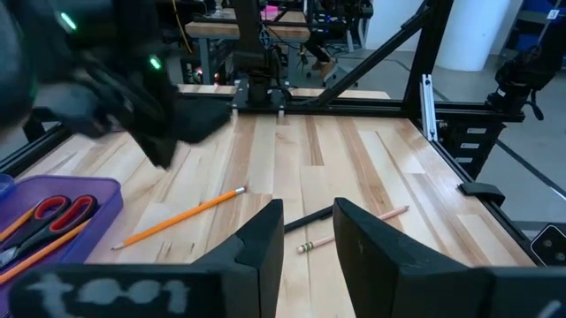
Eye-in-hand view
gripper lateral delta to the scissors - Left by 11.8 inches
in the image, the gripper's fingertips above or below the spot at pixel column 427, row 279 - Above
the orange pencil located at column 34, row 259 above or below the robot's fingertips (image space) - Below
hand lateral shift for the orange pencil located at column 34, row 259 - Left by 11.2 inches
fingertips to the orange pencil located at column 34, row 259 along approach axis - 6.2 inches
